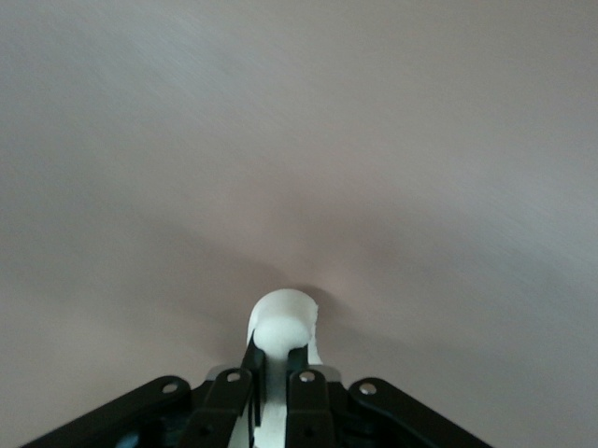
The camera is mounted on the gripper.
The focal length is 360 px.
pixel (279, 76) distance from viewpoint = 6.3 in
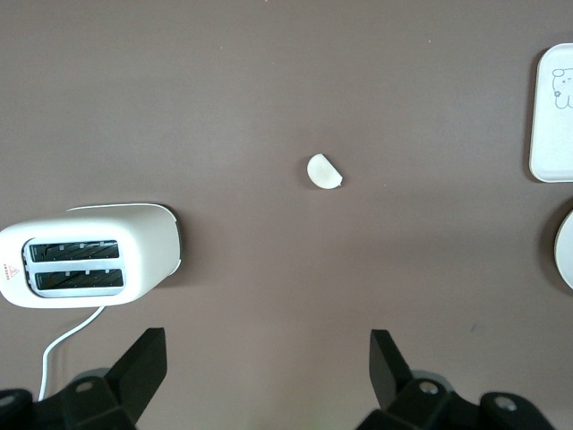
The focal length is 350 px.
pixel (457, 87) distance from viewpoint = 22.6 in
